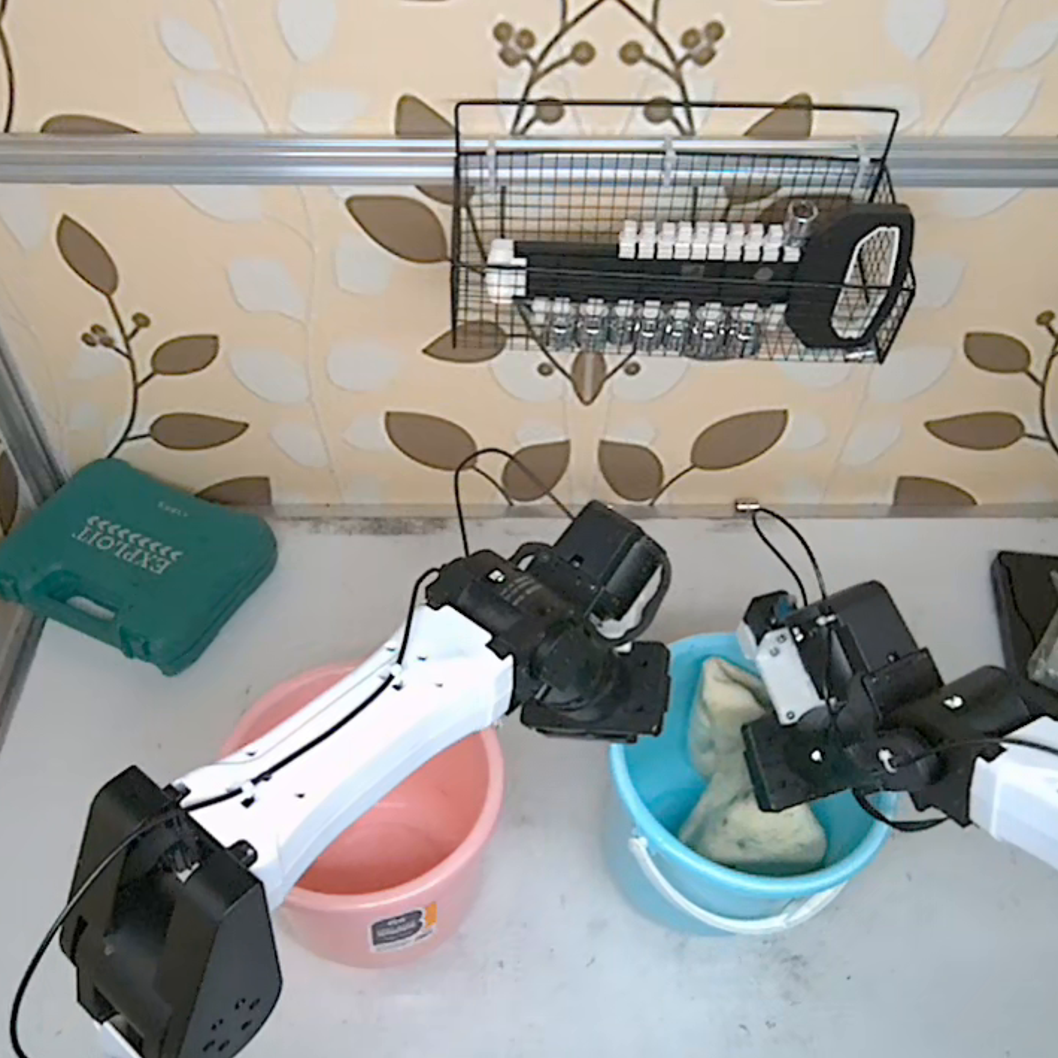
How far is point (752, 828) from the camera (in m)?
0.84
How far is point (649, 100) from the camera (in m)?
0.91
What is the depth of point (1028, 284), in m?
1.05
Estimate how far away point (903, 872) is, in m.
0.95
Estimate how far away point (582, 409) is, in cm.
116.1
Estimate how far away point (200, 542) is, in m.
1.16
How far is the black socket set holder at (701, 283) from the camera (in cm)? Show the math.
Opposite edges: (701, 220), (701, 346)
Real size: about 10.1 cm
Size in the image = 346 - 220 = 126 px
Focal length: about 1100 px
Depth = focal length * real size / size in the image = 1100 * 10.1 / 126 = 88.2 cm
